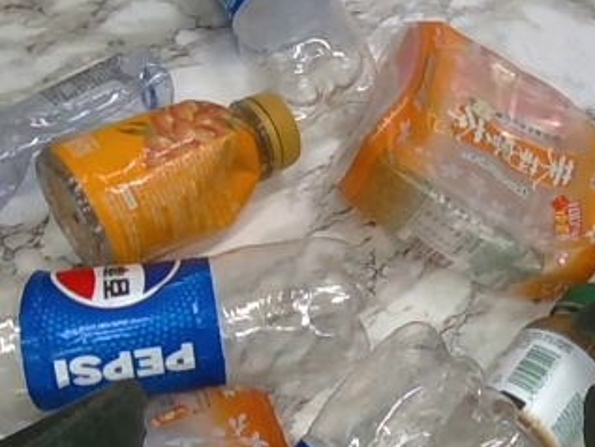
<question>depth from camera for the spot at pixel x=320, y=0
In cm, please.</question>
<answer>39.9 cm</answer>
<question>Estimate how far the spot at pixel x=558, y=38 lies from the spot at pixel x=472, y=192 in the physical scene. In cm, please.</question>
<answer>19.2 cm</answer>
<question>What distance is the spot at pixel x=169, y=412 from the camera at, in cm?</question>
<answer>30.0 cm</answer>
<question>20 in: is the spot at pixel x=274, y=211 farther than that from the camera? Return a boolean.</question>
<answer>false</answer>
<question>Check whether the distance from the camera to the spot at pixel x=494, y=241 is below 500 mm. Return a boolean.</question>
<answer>true</answer>
